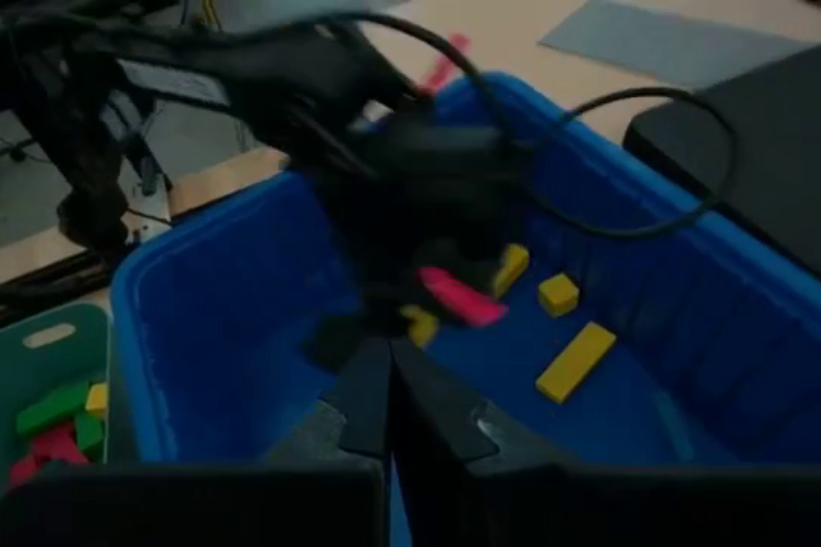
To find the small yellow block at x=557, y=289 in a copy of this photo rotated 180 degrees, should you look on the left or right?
left
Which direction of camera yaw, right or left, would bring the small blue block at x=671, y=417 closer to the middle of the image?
right
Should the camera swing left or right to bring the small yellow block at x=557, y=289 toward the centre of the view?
right
